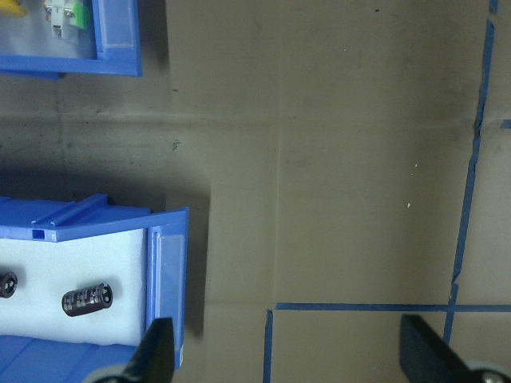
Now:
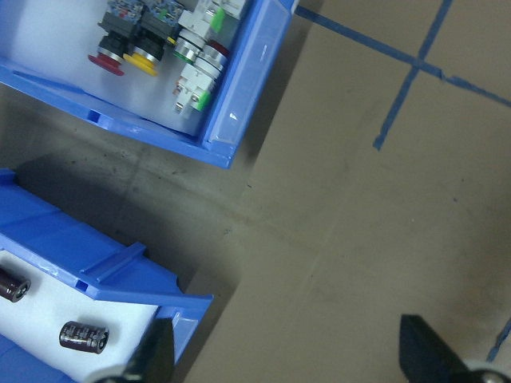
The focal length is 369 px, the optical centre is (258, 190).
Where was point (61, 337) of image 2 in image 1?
[65, 308]
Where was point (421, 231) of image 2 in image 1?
[358, 57]
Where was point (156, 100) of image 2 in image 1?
[40, 41]
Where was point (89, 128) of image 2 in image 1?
out of view
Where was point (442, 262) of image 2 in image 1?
[391, 78]
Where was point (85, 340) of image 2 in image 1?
[87, 300]
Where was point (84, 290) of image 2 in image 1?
[43, 238]
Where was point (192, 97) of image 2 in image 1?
[66, 13]
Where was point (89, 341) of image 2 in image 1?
[92, 299]
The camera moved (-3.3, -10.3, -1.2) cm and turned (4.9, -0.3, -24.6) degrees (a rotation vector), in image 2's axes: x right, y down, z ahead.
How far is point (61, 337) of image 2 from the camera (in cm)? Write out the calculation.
Same point in image 1: (65, 308)
Lens distortion: small
With the camera's turn undone = (65, 308) rotated by (-4.9, 0.3, 24.6) degrees = (25, 249)
Shift in y = 249 - 337 = -88 px
Pixels from centre = 249 - 190 = 59 px
Depth = (focal length × move down - pixels from centre × move ahead) / shift = (369 × (-10.3) - 59 × (-1.2)) / (-88) = (-3800.7 - (-70.8)) / (-88) = -3729.9 / (-88) = 42.4 cm
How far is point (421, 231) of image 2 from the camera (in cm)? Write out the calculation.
Same point in image 1: (358, 57)
Lens distortion: small
With the camera's turn undone = (358, 57) rotated by (-4.9, 0.3, 24.6) degrees = (397, 143)
Shift in y = 143 - 231 = -88 px
Pixels from centre = 143 - 190 = -47 px
Depth = (focal length × move down - pixels from centre × move ahead) / shift = (369 × (-10.3) - (-47) × (-1.2)) / (-88) = (-3800.7 - 56.4) / (-88) = -3857.1 / (-88) = 43.8 cm
